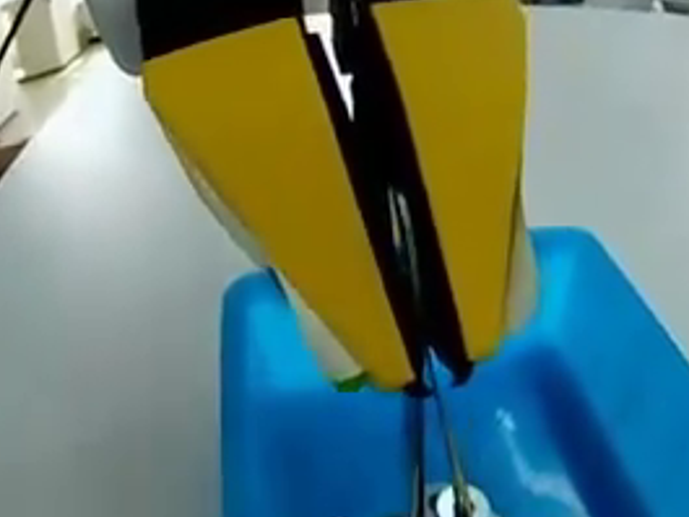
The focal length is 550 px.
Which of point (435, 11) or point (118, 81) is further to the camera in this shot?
point (118, 81)

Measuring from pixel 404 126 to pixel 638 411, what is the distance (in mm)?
125

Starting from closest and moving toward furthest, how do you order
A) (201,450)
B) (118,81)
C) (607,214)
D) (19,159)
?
(201,450), (607,214), (19,159), (118,81)

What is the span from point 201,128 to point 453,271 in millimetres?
38

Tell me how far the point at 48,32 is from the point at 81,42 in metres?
0.577

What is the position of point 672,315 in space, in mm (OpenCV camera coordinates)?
(141, 24, 207)

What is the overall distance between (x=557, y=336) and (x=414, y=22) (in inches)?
5.92

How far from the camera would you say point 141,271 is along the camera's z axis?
26.9 centimetres

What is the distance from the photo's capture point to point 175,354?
8.71 inches

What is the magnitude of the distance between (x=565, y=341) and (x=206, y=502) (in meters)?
0.137

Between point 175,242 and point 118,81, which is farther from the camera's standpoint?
point 118,81

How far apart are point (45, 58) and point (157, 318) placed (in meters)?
4.000

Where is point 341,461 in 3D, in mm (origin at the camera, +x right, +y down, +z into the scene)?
(-2, 66, 172)

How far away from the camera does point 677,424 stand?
0.410 feet

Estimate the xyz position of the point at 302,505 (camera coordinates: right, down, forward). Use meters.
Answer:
(-0.015, 0.076, 0.160)

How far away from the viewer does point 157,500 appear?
0.167 metres

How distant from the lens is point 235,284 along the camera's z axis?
167 millimetres

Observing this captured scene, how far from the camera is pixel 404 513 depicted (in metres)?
0.154

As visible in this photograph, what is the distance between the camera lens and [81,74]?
326.9cm

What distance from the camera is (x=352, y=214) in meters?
0.067

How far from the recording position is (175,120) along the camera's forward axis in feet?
0.230

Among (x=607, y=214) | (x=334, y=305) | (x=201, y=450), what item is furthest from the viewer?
(x=607, y=214)

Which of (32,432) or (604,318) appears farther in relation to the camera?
(32,432)
